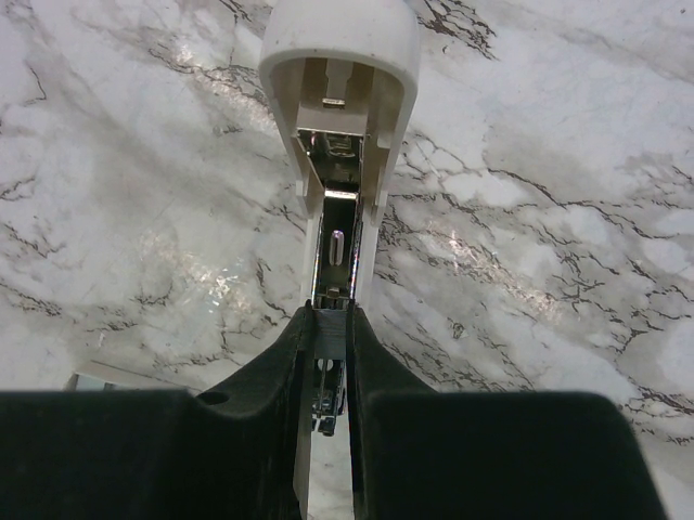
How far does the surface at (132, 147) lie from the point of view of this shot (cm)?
18.5 centimeters.
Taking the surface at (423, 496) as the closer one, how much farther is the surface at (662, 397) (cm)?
16.2 centimeters.
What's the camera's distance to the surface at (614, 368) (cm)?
19.0 centimeters.
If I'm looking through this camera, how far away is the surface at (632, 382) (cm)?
19.1 centimeters.
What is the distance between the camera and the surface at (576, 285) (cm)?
18.7 centimeters.
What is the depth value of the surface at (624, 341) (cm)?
18.9 centimeters.
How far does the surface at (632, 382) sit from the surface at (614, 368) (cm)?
1.1 centimeters.
